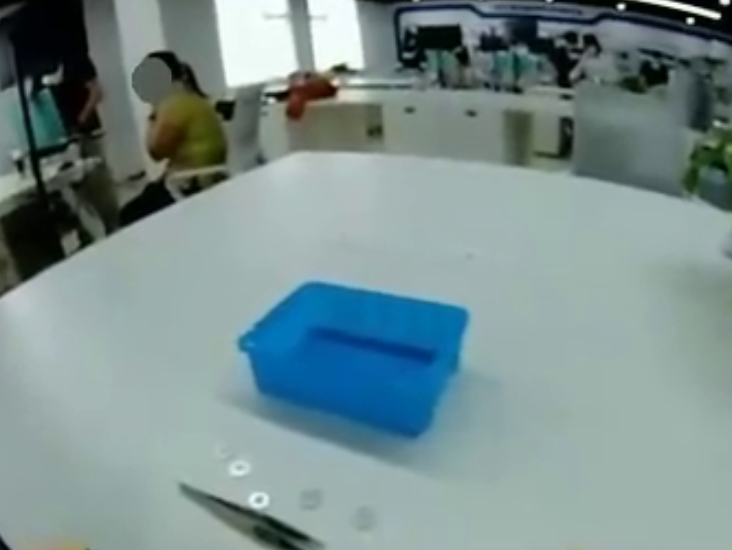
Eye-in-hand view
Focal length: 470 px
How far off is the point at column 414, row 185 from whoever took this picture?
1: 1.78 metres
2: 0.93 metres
2
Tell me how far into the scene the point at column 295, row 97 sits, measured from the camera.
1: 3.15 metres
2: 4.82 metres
1
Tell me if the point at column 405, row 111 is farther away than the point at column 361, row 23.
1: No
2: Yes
1
